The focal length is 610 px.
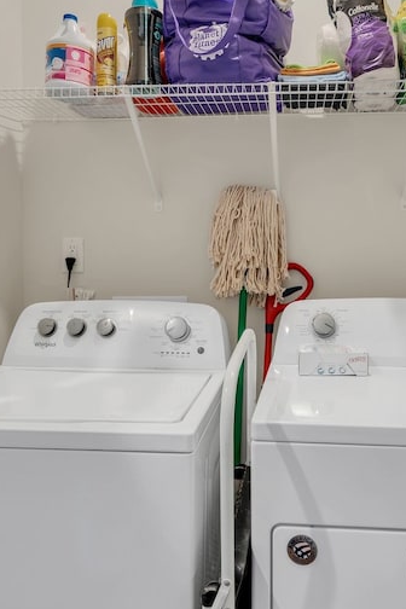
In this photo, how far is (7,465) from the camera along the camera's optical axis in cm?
124

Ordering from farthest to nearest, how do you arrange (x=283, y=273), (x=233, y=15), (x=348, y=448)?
(x=283, y=273), (x=233, y=15), (x=348, y=448)

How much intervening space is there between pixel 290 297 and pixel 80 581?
42.5 inches

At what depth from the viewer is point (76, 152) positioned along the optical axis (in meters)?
2.11

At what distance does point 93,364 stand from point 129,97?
0.77 m

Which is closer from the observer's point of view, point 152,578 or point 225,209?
point 152,578

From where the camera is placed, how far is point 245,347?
1.27 m

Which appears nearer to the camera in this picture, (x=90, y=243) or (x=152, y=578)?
(x=152, y=578)

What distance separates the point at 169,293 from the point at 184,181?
38 cm

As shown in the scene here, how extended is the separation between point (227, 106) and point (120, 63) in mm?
339

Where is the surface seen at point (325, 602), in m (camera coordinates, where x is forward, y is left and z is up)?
(1.18, -0.23, -0.56)

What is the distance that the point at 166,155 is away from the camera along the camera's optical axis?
6.72ft

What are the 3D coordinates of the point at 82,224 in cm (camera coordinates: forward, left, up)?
(213, 41, 28)

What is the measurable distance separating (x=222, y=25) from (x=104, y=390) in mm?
997

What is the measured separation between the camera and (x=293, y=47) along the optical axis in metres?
1.94

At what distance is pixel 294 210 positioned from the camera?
198 centimetres

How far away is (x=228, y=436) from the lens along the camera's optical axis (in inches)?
44.2

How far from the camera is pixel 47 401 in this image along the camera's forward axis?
1.46 meters

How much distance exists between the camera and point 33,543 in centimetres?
123

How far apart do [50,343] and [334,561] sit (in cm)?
105

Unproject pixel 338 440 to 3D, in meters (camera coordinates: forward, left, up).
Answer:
(1.15, -0.26, -0.25)

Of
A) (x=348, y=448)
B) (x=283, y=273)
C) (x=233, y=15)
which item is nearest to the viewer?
(x=348, y=448)
